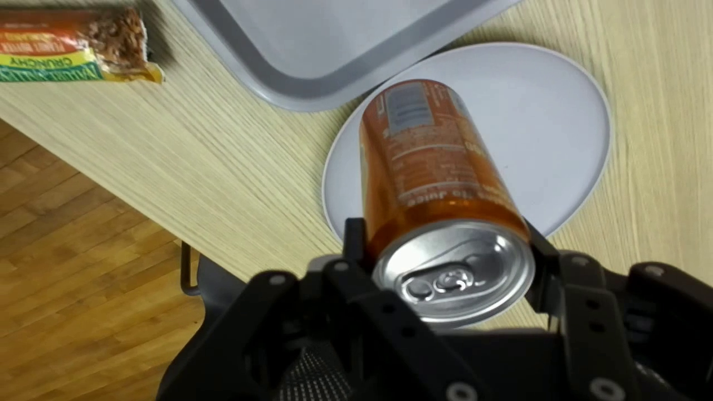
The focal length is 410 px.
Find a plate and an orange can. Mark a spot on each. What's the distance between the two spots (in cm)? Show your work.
Plate: at (531, 93), depth ≈ 33.5 cm
Orange can: at (442, 215), depth ≈ 11.8 cm
Difference in the image plane ≈ 15.0 cm
Depth difference = 33.5 − 11.8 = 21.7 cm
Straight-line distance = √(difference in the image plane² + depth difference²) = √(15.0² + 21.7²) = 26.4 cm
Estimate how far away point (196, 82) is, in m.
0.30
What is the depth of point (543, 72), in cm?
31.9
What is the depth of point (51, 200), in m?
1.23
